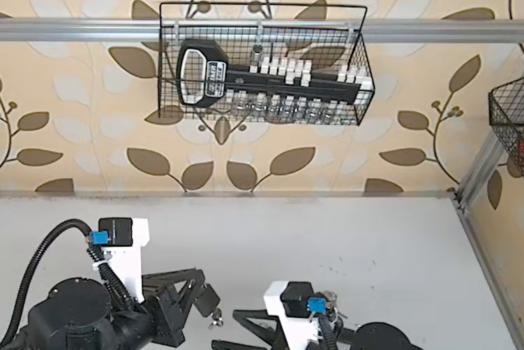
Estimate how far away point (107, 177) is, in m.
1.240
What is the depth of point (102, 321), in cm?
44.6
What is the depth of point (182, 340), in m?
0.541
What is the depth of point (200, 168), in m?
1.212
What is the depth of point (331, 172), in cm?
121.1
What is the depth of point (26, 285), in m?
0.581
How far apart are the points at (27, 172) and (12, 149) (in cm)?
7.0
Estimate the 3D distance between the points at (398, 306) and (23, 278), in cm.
76.2
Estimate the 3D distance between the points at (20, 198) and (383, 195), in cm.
87.3
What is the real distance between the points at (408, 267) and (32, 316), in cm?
89.0
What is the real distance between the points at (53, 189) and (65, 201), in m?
0.063
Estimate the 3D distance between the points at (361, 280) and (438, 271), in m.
0.163
